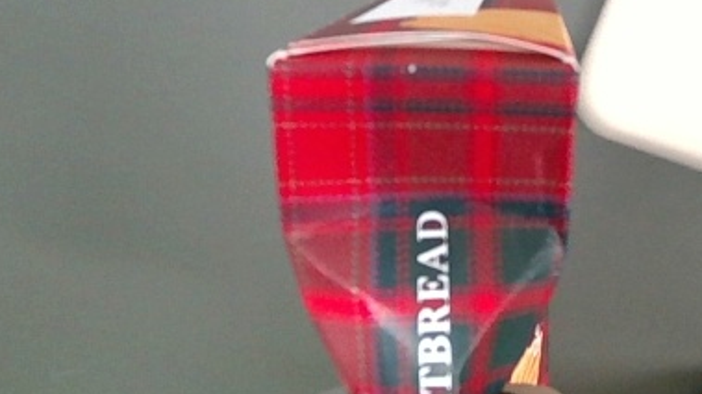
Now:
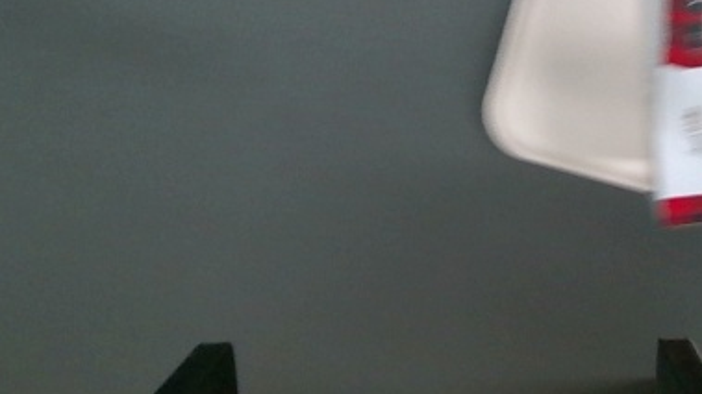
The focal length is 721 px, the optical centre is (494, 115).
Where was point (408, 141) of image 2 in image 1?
hidden
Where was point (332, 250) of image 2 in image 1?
hidden
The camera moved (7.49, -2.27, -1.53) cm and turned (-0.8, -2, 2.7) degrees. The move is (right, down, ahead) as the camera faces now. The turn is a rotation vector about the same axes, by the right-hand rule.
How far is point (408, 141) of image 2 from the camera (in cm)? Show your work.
Same point in image 1: hidden, so can't triangulate
Depth by eye ≈ 48.1 cm
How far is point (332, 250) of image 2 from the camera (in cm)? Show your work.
Same point in image 1: hidden, so can't triangulate
Depth by eye ≈ 51.2 cm
